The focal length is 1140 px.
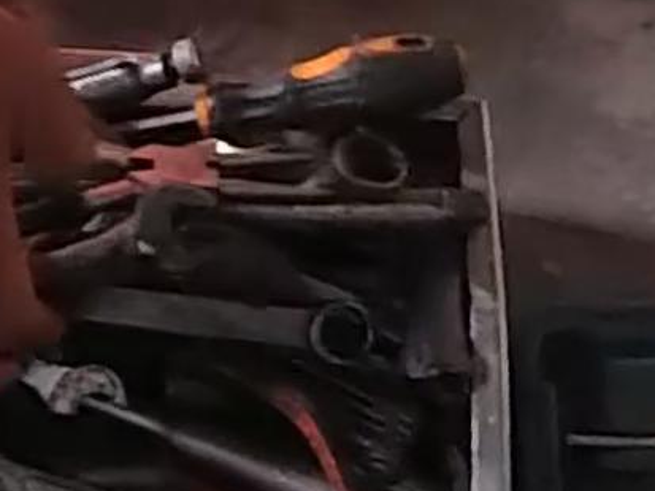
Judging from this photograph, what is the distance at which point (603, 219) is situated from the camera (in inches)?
23.44

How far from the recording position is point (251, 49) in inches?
23.31

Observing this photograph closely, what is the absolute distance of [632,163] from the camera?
60.0cm

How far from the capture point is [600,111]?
61.3 cm

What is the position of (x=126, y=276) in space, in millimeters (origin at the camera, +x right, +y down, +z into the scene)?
(-76, 12, 431)

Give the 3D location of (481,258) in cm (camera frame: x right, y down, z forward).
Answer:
(6.2, 0.6, 45.8)

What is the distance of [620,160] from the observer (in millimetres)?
603

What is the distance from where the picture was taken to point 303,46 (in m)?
0.586

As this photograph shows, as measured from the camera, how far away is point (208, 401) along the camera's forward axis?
481 millimetres

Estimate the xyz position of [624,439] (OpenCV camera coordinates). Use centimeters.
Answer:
(13.2, 8.7, 50.5)

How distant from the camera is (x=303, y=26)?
59.3 cm

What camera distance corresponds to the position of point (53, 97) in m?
0.373
